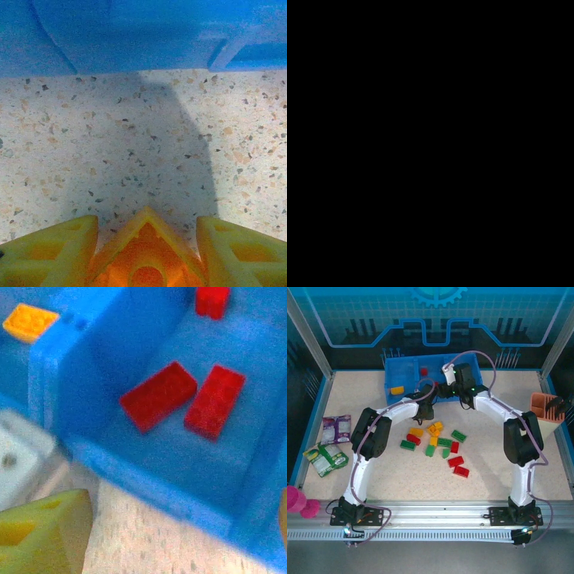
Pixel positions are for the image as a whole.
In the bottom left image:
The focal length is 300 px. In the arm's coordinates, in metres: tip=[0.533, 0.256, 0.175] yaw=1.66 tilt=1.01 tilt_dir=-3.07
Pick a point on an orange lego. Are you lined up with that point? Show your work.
Orange lego: pixel (29, 322)
Going straight down, the gripper lands at: (181, 546)
Offset right in the picture: about -0.154 m
Offset up in the picture: about 0.204 m
Picture right, in the arm's axes = (cos(yaw), sin(yaw)) = (cos(1.66), sin(1.66)) = (-0.089, 0.996)
Picture up, in the arm's axes = (-sin(yaw), cos(yaw)) = (-0.996, -0.089)
Move = offset right * picture right + offset up * picture up = -0.154 * (-0.089, 0.996) + 0.204 * (-0.996, -0.089) = (-0.189, -0.172) m
Goal = tip + move = (0.533, 0.256) + (-0.189, -0.172) = (0.344, 0.084) m
Distance to move = sqrt((-0.189)^2 + (-0.172)^2) = 0.256 m
Lined up (within 0.02 m)? 0.256 >= 0.02, so no
